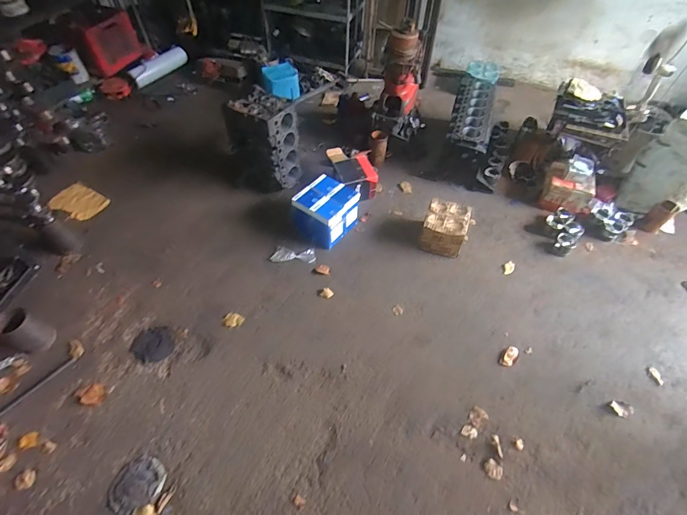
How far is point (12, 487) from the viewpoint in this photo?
1200 millimetres

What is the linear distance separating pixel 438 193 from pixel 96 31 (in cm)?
223.1

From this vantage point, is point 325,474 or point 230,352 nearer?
point 325,474

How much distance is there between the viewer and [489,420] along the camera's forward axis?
1.337 meters

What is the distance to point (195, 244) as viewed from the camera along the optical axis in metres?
1.829

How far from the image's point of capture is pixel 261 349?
59.54 inches

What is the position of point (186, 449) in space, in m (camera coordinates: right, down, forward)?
(-0.571, 0.697, 1.283)

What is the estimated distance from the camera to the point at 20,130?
6.485ft

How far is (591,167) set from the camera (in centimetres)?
185.8

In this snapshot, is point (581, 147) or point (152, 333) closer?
point (152, 333)

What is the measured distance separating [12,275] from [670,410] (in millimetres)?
2881

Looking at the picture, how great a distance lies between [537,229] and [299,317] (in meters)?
1.332

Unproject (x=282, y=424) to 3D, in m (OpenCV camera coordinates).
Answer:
(-0.232, 0.631, 1.340)

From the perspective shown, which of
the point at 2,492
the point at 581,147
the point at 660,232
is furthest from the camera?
the point at 581,147

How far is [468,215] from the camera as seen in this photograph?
174.2 centimetres

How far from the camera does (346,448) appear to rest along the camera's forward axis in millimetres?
1287

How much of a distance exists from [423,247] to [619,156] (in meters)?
1.552

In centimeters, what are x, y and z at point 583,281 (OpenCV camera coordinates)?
(115.4, 11.3, 170.3)

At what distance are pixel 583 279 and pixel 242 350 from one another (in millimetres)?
1624

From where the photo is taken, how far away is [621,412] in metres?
1.358

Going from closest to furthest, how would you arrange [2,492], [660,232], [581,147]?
[2,492], [660,232], [581,147]

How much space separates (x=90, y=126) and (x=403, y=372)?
2.368 metres

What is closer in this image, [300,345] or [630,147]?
[300,345]
